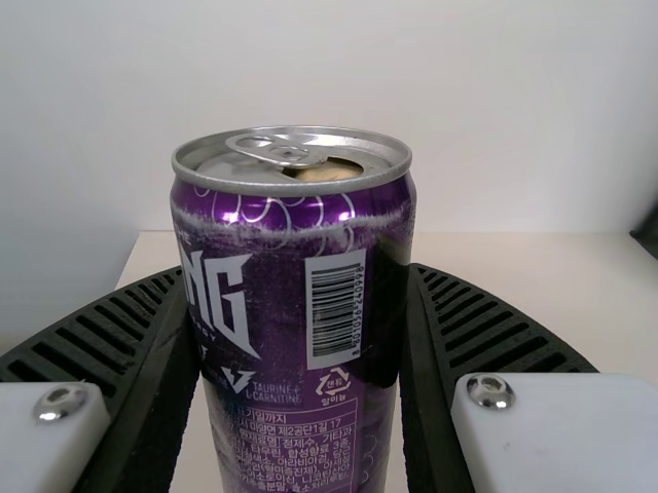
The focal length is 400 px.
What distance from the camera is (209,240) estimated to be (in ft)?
0.259

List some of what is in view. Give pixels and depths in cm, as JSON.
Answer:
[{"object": "barcode", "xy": [336, 308], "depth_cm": 8.4}, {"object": "purple can", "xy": [278, 241], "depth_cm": 7.5}]

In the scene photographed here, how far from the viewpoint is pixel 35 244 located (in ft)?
1.186

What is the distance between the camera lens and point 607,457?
56mm

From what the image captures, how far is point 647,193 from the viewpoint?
39.7cm

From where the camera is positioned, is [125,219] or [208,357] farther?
[125,219]

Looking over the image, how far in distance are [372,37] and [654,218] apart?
0.327m

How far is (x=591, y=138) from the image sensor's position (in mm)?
352

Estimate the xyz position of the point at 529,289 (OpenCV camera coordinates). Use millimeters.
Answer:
(172, 42, 342)

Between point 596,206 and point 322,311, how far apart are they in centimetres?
42.0

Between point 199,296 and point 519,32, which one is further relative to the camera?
point 519,32

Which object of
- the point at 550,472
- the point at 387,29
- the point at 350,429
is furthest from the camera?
the point at 387,29

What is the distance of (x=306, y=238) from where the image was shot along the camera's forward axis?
7.5 cm

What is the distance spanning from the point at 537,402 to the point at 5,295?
0.486 metres

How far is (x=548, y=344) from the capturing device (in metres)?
0.083

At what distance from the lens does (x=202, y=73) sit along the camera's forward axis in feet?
0.941

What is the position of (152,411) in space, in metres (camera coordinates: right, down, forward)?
(-0.034, 0.033, 0.076)
